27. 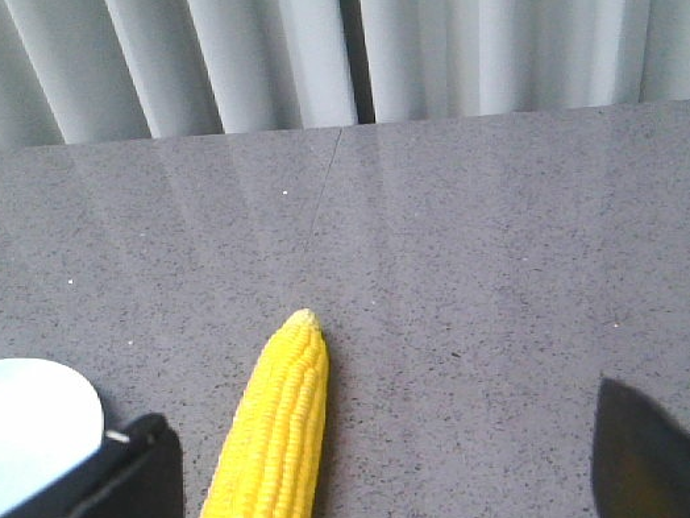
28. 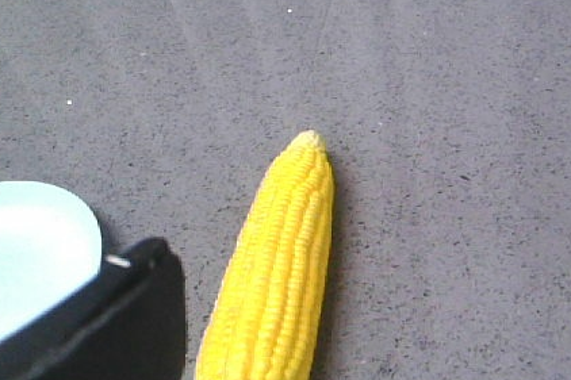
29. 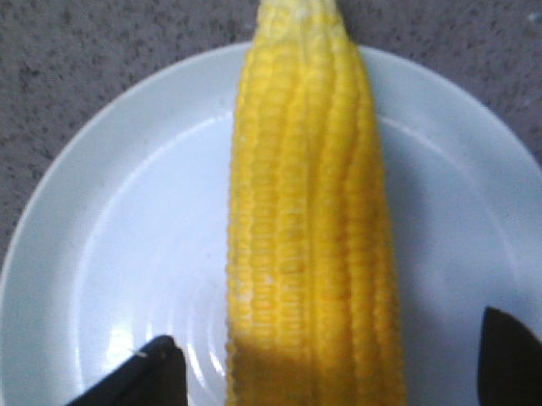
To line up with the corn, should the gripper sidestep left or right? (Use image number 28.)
Left.
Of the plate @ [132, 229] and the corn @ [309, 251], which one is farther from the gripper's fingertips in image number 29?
The plate.
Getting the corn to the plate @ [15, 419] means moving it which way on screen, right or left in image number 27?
Left.
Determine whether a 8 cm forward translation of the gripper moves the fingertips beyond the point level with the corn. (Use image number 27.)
No.
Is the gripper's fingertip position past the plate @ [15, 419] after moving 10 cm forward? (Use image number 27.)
No.
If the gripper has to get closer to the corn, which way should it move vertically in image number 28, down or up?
Down.
